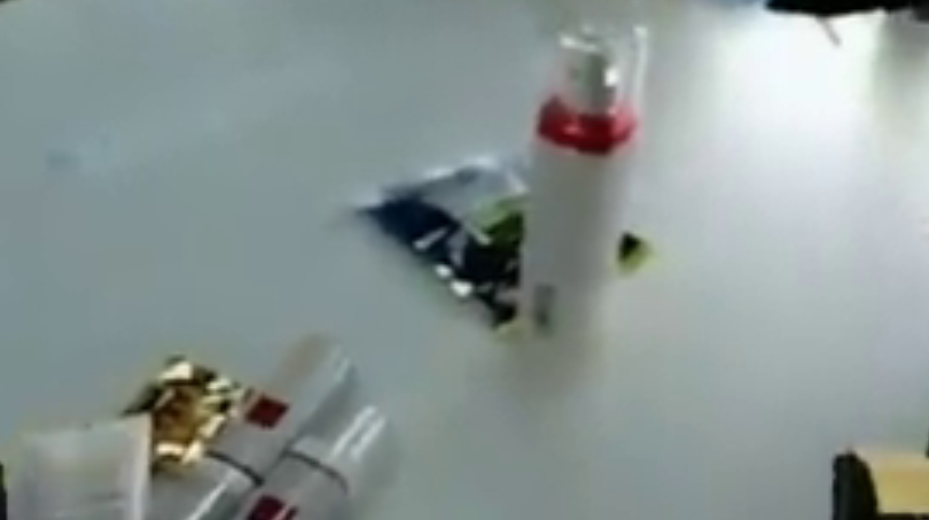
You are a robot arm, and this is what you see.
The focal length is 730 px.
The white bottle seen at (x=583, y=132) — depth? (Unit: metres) Roughly 0.296 m from the viewpoint.
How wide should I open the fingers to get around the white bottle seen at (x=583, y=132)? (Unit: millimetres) Approximately 41 mm.
